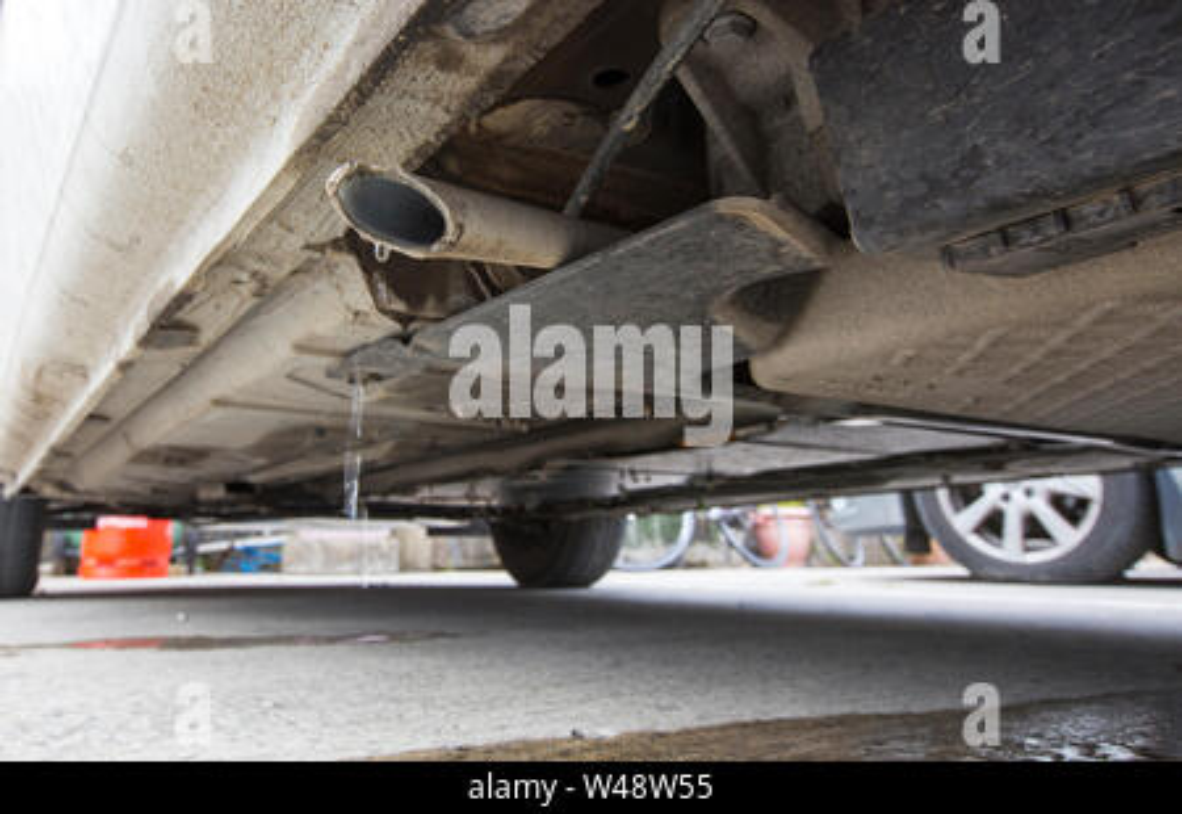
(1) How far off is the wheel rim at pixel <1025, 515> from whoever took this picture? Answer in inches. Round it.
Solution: 117 inches
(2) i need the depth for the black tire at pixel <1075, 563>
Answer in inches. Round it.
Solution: 112 inches
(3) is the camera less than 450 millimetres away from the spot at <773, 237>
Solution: no
